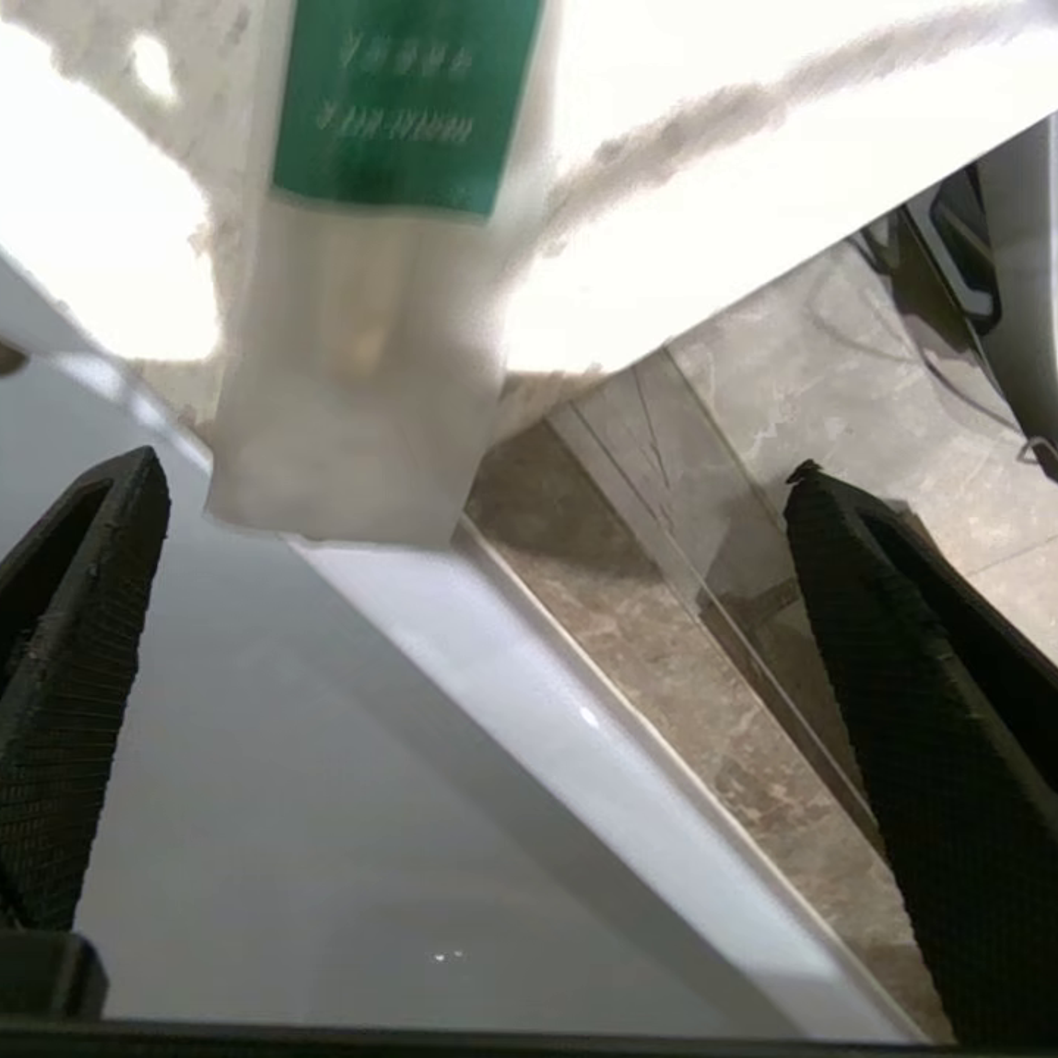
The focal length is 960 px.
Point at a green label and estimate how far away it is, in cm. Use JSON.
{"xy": [404, 83], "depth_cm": 11.4}
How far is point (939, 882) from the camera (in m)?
0.094
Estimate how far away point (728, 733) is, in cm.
55.2
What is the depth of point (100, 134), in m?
0.121
